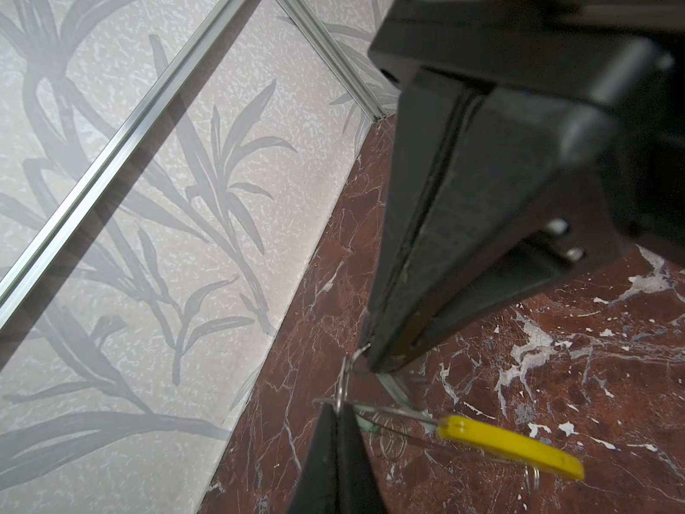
**What's the camera depth reading for pixel (233, 100), in inches?**
about 23.0 in

**I need to know: is pixel (149, 191) over 50 in from the camera?**
no

**How far is pixel (654, 314) from me, looking through this camera, in inches?**
about 9.3 in

**Does pixel (318, 434) appear deeper in the image than pixel (188, 244)?**
no

